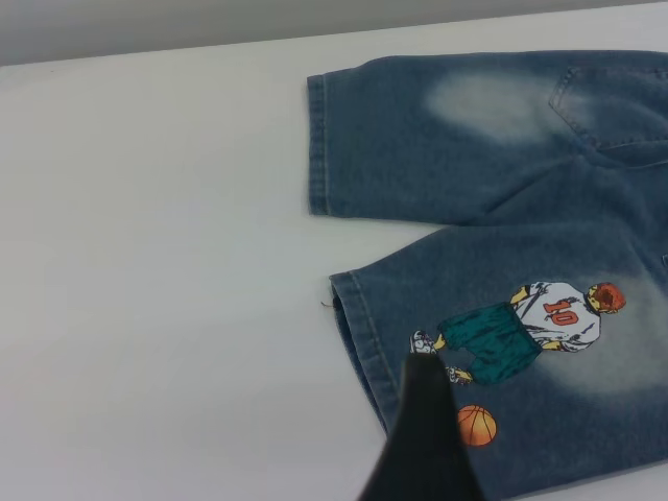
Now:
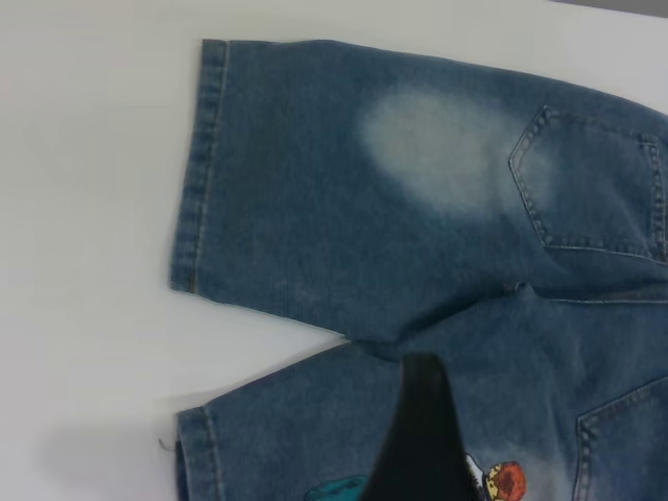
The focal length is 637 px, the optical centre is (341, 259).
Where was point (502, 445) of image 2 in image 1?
[594, 273]
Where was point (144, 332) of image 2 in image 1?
[298, 238]
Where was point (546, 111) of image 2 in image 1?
[570, 69]
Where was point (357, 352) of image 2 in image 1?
[455, 227]
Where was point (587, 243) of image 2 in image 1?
[631, 141]
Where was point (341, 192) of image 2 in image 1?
[421, 138]
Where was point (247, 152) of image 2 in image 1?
[348, 128]
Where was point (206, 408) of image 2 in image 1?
[350, 272]
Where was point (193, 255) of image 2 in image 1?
[323, 189]
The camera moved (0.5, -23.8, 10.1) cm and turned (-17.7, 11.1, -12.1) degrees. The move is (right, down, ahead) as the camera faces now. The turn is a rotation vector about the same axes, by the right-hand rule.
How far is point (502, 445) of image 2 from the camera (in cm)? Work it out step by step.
Same point in image 1: (594, 273)
Lens distortion: small
Corrected for the turn = (594, 273) rotated by (17.7, -11.1, 12.1) degrees = (477, 117)
Disparity in y = 117 - 445 = -328 px
Pixels from centre = 117 - 259 = -142 px
Depth = (focal length · move down - pixels from centre · move ahead) / disparity = (637 · (-23.8) - (-142) · 10.1) / (-328) = (-15160.6 - (-1434.2)) / (-328) = -13726.4 / (-328) = 41.8 cm
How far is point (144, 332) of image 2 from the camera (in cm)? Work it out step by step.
Same point in image 1: (298, 238)
Lens distortion: small
Corrected for the turn = (298, 238) rotated by (17.7, -11.1, 12.1) degrees = (192, 5)
Disparity in y = 5 - 332 = -327 px
Pixels from centre = 5 - 259 = -254 px
Depth = (focal length · move down - pixels from centre · move ahead) / disparity = (637 · (-23.8) - (-254) · 10.1) / (-327) = (-15160.6 - (-2565.4)) / (-327) = -12595.2 / (-327) = 38.5 cm
